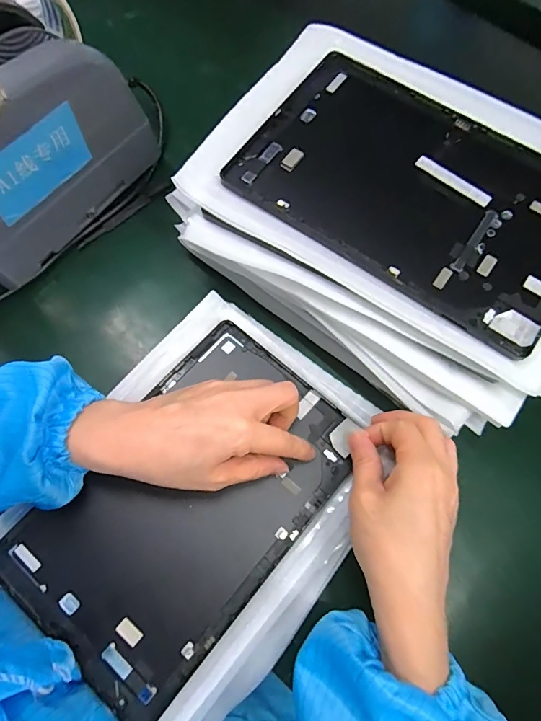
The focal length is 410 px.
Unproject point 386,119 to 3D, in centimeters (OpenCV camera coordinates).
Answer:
(9.1, -18.7, 32.9)

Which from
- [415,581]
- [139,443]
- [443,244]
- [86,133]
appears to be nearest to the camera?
[415,581]

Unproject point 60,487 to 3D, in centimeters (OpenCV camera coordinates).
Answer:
(-13.6, 8.3, 25.9)

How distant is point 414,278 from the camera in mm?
284

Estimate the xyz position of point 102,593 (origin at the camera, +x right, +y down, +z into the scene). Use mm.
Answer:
(-115, 160, 270)

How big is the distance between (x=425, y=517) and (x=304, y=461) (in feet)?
0.311

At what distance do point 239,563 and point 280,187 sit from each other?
0.273m

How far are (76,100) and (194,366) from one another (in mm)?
213

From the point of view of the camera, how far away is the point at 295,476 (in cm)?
30.7

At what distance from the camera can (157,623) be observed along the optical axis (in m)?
0.265

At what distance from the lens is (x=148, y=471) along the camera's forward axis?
0.253m

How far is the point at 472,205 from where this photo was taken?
1.005 feet

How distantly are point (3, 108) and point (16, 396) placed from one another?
7.25 inches

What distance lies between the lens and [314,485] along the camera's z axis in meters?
0.303

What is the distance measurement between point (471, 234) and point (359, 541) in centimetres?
22.3

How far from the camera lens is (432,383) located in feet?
0.956

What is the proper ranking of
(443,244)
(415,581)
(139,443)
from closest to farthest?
1. (415,581)
2. (139,443)
3. (443,244)

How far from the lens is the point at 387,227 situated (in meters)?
0.297

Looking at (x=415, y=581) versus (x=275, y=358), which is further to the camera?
(x=275, y=358)

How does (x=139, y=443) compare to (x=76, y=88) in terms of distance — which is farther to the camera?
(x=76, y=88)

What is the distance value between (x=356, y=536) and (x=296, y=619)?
8.1 cm

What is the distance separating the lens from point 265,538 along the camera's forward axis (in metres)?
0.287

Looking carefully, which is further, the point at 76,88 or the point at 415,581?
the point at 76,88
